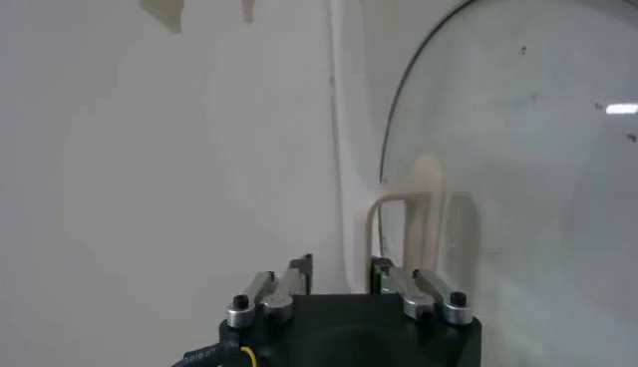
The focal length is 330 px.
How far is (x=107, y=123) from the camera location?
50.3 cm

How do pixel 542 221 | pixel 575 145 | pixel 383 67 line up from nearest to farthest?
1. pixel 575 145
2. pixel 542 221
3. pixel 383 67

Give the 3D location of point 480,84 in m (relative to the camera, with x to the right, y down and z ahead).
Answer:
(0.091, -0.059, 0.187)

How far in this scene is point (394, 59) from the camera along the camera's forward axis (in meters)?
0.30

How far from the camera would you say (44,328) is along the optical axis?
1.823 feet

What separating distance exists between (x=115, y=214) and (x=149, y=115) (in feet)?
0.57

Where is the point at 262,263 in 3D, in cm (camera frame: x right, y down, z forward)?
(-10.8, 14.0, 59.4)

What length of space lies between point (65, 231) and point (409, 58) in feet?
1.91

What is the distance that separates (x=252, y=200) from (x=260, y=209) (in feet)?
0.07

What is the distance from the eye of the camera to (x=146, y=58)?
0.49 m

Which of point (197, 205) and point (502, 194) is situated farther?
point (197, 205)

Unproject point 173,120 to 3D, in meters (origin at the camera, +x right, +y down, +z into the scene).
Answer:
(-0.236, -0.105, 0.518)

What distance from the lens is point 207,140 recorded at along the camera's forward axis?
1.751 ft

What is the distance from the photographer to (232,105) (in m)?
0.53

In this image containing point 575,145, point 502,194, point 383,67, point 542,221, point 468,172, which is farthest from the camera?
point 383,67

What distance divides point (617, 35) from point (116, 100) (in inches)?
22.62

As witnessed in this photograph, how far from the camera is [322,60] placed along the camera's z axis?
53.7 centimetres

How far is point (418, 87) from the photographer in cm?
26.0

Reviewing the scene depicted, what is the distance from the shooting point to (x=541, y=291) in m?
0.16

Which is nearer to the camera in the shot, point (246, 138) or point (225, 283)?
point (246, 138)

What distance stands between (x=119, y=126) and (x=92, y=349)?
15.79 inches

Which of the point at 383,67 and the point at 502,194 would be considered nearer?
the point at 502,194

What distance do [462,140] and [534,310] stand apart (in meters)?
0.10
